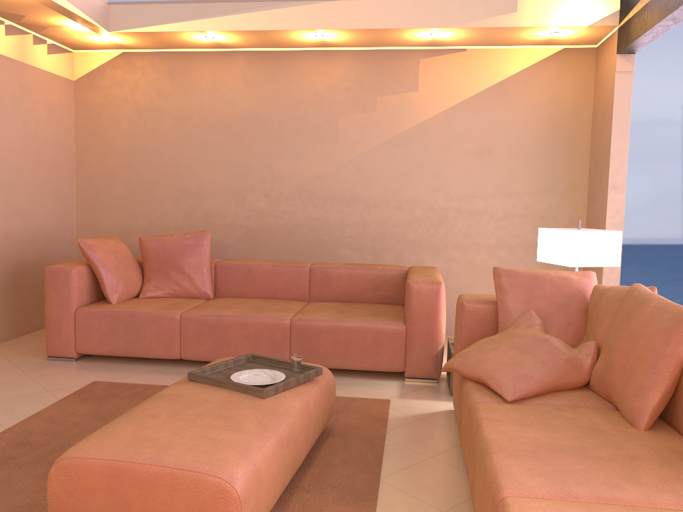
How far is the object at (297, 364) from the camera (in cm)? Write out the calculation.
Edges: (296, 353), (296, 373)
Physical size ≈ 9.3 cm
Size in the image = 373 − 353 = 20 px
Focal length ≈ 590 px
Depth = focal length × physical size ÷ size in the image = 590 × 9.3 ÷ 20 = 274.4 cm
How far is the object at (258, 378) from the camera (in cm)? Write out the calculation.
Edges: (230, 378), (285, 375)
Physical size ≈ 24.1 cm
Size in the image = √((285 − 230)² + (378 − 375)²) = 55 px
Depth = focal length × physical size ÷ size in the image = 590 × 24.1 ÷ 55 = 258.5 cm
